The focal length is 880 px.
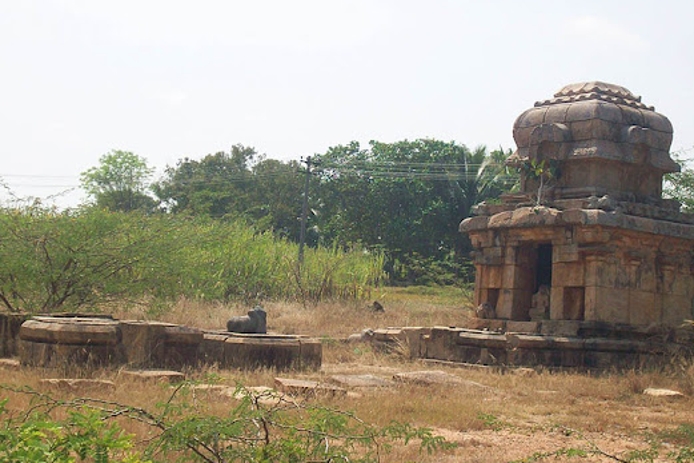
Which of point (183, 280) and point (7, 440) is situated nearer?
point (7, 440)

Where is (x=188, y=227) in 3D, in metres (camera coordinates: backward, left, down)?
(-15.76, 2.83, -0.07)

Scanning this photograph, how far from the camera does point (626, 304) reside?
13.2 metres

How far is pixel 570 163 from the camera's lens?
14158 mm

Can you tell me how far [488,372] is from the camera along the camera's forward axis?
39.1 feet

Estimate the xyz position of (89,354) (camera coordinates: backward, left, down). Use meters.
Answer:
(-9.47, 2.75, 1.31)

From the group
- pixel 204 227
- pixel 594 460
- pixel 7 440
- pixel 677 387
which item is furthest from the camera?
pixel 204 227

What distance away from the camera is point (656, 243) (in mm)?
13526

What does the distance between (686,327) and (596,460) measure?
7440 mm

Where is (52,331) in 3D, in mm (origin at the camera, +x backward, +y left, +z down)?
(-9353, 3105, 1053)

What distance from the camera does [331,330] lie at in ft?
59.5

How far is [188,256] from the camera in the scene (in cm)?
1540

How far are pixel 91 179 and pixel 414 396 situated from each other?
156 ft

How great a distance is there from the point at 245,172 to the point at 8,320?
35.9m

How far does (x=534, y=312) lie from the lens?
1417cm

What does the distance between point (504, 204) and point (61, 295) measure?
715 centimetres

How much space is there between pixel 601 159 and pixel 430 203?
2452cm

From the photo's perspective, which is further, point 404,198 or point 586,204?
point 404,198

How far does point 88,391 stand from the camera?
783 cm

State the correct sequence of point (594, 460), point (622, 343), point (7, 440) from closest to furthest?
point (7, 440), point (594, 460), point (622, 343)

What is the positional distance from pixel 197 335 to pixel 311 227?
106 ft

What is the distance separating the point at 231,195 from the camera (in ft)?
146

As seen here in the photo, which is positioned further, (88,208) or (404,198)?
(404,198)
